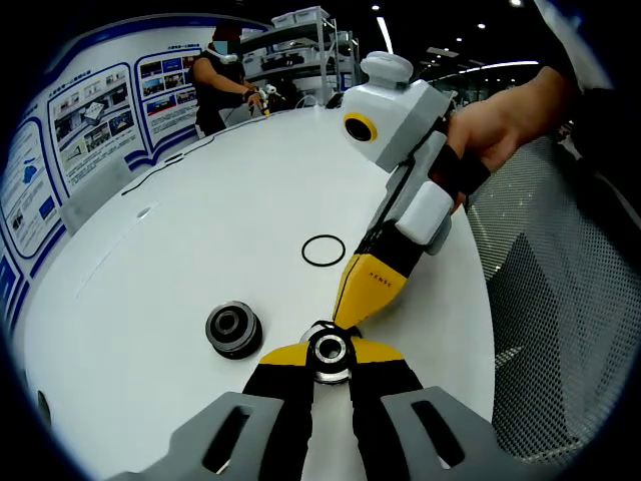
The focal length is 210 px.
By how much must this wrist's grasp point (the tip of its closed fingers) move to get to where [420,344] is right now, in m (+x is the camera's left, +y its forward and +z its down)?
(-0.065, 0.016, 0.013)

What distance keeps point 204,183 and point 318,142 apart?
30.7 cm

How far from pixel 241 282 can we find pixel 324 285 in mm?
78

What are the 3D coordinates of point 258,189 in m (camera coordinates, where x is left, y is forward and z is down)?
(0.110, 0.329, -0.092)

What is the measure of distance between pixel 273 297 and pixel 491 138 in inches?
8.58

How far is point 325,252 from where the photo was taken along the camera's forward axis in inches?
8.28

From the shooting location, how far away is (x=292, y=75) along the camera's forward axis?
2403 mm

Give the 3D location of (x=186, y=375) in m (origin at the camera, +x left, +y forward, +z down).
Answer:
(0.110, 0.118, 0.103)

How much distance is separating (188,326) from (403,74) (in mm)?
265

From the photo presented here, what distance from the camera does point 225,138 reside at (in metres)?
0.780

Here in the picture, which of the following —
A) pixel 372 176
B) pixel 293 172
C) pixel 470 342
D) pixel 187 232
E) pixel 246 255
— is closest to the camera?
pixel 470 342

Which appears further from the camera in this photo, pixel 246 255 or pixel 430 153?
pixel 246 255

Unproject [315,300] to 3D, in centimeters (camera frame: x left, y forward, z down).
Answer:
(0.8, 17.0, 4.5)

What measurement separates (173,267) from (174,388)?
0.149 m

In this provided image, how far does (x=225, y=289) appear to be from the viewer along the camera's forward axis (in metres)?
0.183

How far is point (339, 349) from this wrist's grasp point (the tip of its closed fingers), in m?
0.013

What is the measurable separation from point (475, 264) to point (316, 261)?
0.166 metres

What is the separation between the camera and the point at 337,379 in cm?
11.1

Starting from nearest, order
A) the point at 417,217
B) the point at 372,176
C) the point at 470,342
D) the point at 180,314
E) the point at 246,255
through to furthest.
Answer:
1. the point at 417,217
2. the point at 470,342
3. the point at 180,314
4. the point at 246,255
5. the point at 372,176

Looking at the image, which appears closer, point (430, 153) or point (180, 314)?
point (430, 153)

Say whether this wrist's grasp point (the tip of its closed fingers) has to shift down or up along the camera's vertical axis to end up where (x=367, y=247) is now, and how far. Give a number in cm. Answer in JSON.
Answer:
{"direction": "up", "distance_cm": 5.8}

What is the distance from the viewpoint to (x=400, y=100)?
0.104m

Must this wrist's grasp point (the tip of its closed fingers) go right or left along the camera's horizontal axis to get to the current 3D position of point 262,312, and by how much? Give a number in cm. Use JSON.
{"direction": "left", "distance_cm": 5.5}

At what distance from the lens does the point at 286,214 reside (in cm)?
26.5

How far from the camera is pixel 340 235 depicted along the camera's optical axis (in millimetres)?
227

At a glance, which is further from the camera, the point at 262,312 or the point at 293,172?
the point at 293,172

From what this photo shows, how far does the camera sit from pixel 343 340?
124 millimetres
